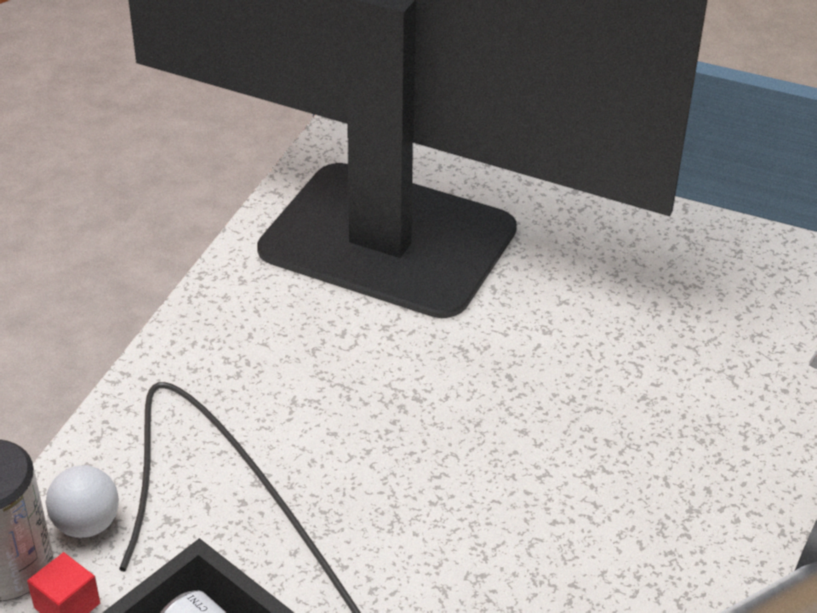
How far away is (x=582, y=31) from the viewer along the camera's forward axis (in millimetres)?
1245

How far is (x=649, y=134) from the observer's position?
1.278m

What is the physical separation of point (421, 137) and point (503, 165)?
0.266 ft

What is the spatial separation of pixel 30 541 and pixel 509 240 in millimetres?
569

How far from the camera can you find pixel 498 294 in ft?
4.714

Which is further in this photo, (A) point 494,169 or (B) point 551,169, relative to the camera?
(A) point 494,169

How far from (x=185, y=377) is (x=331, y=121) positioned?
0.412m

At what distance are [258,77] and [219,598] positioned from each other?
0.531m

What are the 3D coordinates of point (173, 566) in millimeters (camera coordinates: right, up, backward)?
(-170, -188, -1097)

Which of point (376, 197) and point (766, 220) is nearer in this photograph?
point (376, 197)

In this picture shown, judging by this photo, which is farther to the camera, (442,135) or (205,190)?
(205,190)

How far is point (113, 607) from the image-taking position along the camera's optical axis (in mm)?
1069

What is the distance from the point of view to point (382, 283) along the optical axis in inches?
56.30

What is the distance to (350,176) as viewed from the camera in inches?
55.94

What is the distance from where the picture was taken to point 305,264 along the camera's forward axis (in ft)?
4.756

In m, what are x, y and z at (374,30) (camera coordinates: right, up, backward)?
(-0.029, 0.237, -1.303)

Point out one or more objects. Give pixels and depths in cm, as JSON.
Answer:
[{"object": "cube", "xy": [64, 587], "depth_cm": 113.0}]

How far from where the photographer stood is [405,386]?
4.405 feet
